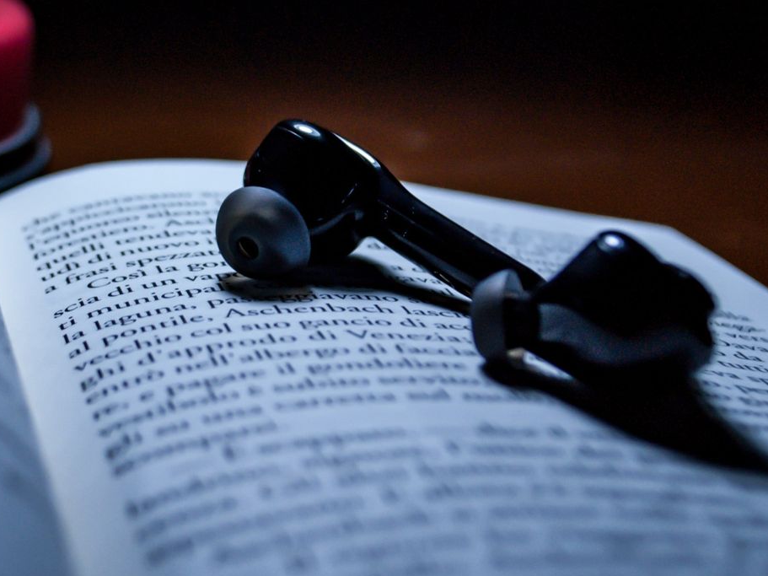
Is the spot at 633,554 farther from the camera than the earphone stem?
No.
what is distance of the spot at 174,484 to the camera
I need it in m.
0.198 metres.
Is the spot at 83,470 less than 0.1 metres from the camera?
No.
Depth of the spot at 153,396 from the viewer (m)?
0.215 metres.
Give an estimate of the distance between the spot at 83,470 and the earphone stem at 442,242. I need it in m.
0.069 metres.
